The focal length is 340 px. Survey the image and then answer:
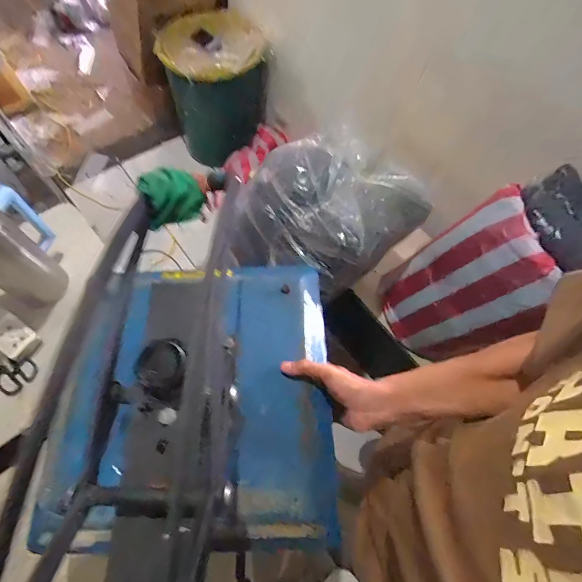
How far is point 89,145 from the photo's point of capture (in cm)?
194.6

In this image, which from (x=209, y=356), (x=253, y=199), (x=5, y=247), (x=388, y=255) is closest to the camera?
(x=209, y=356)

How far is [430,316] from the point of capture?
972 millimetres

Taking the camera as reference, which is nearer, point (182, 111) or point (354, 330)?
point (354, 330)

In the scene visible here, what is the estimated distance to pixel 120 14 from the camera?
5.264 ft

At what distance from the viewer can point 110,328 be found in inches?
16.92

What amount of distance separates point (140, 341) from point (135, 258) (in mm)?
110

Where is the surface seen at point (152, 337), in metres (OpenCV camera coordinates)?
(-0.183, 0.061, 0.433)

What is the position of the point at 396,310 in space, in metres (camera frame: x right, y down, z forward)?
(0.312, 0.062, 1.049)

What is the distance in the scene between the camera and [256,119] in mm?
1656

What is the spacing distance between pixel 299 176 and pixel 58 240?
0.550 metres

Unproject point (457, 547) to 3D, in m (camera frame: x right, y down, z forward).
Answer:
(0.136, 0.213, 0.289)

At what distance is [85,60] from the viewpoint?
2085 millimetres

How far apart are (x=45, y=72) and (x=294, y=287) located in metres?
2.386

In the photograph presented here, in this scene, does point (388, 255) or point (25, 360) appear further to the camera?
point (388, 255)

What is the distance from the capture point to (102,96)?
6.674ft

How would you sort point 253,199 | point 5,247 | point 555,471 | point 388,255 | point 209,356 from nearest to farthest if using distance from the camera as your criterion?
point 555,471
point 209,356
point 5,247
point 253,199
point 388,255

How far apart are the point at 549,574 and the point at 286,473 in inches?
10.97

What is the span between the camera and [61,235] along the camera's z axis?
0.683m

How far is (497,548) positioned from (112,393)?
37.4 centimetres

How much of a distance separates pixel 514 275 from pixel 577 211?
0.222 metres

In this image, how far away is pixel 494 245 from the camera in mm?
795
